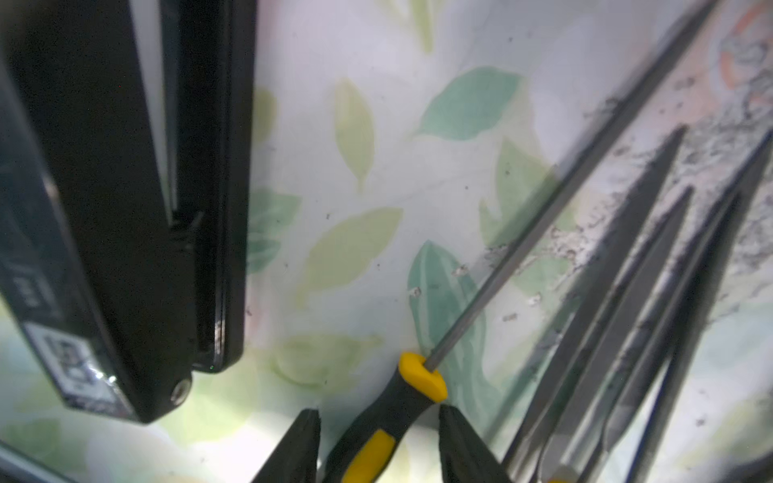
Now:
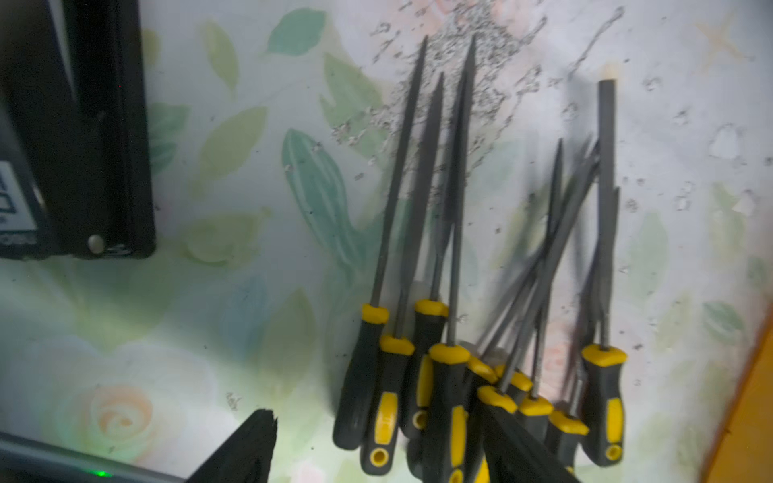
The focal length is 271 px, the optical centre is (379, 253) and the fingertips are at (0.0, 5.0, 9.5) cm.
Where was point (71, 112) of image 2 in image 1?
[163, 235]
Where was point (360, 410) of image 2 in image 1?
out of view
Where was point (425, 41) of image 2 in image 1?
[679, 132]
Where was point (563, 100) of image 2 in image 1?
out of view
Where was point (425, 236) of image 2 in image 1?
[590, 411]
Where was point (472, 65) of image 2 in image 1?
[755, 178]
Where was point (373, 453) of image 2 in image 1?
out of view
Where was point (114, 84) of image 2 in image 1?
[217, 173]
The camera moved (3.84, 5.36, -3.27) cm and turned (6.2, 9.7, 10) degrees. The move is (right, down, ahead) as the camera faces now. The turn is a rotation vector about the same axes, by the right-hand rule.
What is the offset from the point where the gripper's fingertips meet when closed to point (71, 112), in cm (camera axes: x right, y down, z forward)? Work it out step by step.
In image 1: (163, 235)
Lens distortion: small
With the camera's turn undone = (163, 235) rotated by (-6.2, -9.7, -10) degrees = (76, 313)
Shift in y = 313 - 112 = 201 px
Pixels from centre = 313 - 253 = 60 px
Depth = (focal length * move down - pixels from centre * move ahead) / shift = (271 * 5.36 - 60 * (-3.27)) / 201 = (1452.56 - (-196.2)) / 201 = 1648.76 / 201 = 8.2 cm
Right of the camera ≈ -9.3 cm
Down from the camera ≈ -4.0 cm
From the fingertips = (right, down, depth) - fingertips = (-9.3, -4.0, 8.2) - (0.0, 5.0, 9.5) = (-9.3, -9.0, -1.3) cm
Would the fingertips close on that exact spot? no
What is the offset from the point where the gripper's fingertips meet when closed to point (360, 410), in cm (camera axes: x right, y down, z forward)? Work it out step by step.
In image 1: out of view, so can't triangulate
Depth by eye ≈ 11.7 cm
Right of the camera ≈ -0.8 cm
Down from the camera ≈ 6.3 cm
From the fingertips = (right, down, depth) - fingertips = (-0.8, 6.3, 11.7) - (0.0, 5.0, 9.5) = (-0.8, 1.3, 2.2) cm
Would the fingertips close on that exact spot? no
